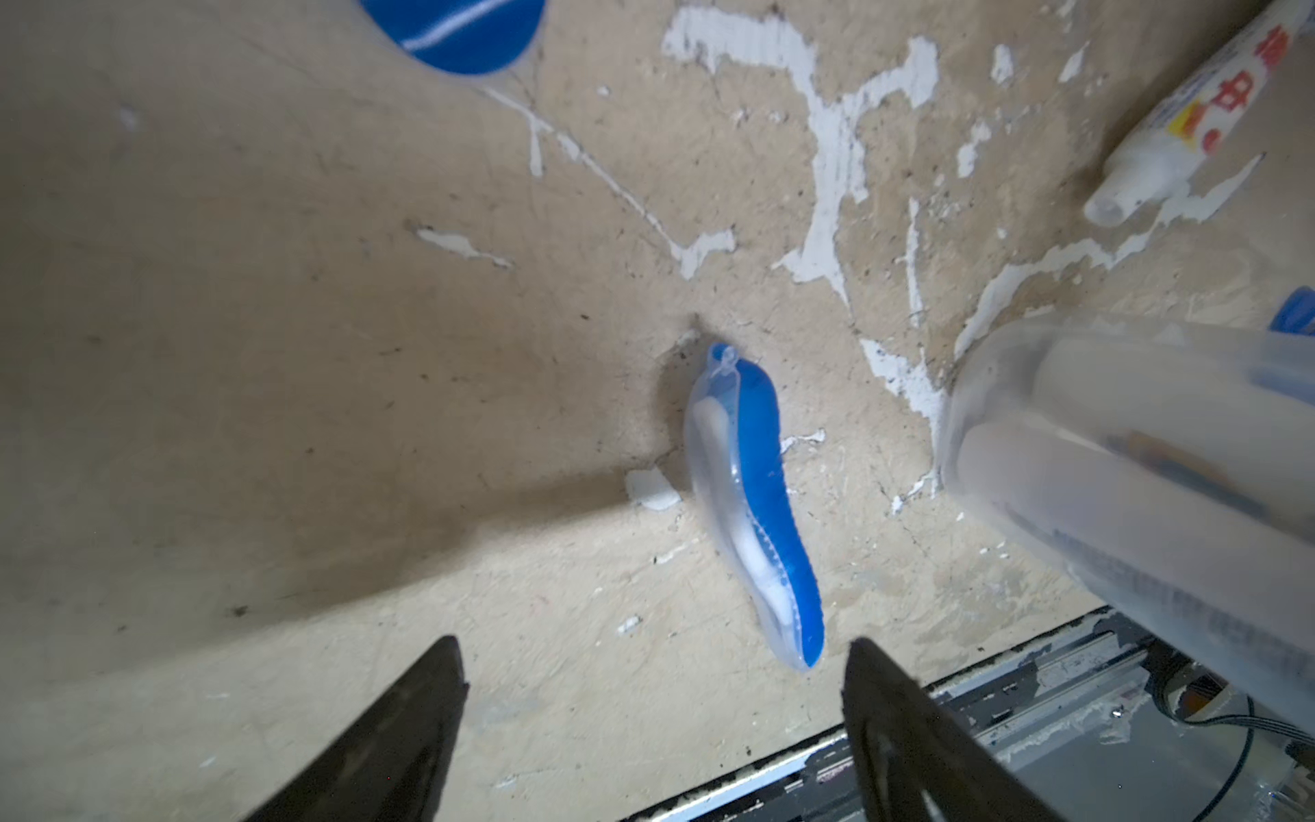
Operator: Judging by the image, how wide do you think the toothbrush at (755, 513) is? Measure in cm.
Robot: About 2.2 cm, judging by the image.
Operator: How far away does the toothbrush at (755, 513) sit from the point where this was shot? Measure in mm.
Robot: That's 119 mm.
